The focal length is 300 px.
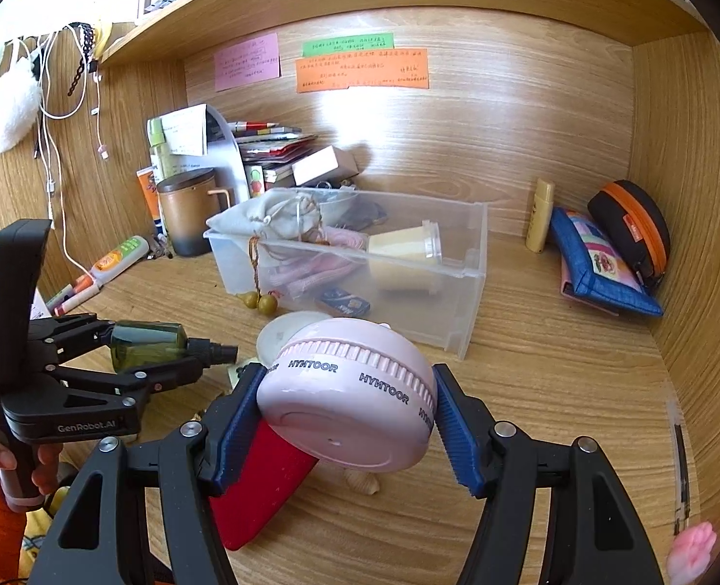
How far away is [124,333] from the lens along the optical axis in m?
0.157

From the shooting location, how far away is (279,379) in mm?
84

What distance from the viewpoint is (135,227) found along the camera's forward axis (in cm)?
42.9

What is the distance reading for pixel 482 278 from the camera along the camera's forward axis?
183mm

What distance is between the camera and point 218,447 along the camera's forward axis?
0.067m

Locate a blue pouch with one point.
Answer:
(600,263)

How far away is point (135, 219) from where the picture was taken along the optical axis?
0.424 metres

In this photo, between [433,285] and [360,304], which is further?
[360,304]

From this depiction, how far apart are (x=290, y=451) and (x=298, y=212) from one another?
0.194 meters

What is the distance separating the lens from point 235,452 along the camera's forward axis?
7.4 centimetres

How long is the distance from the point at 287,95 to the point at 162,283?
0.353m

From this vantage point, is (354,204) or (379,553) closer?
(379,553)

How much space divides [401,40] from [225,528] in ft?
1.744

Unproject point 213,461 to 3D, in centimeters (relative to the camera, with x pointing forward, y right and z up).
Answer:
(6.4, -3.8, -4.5)

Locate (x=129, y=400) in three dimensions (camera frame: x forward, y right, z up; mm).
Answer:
(115, -118, -56)

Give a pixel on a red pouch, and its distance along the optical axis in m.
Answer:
(258,493), 0.117 m

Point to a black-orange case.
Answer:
(634, 229)

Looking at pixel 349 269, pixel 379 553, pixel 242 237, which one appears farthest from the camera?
pixel 242 237

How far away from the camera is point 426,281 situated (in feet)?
0.666

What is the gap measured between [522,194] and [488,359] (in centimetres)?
28.8
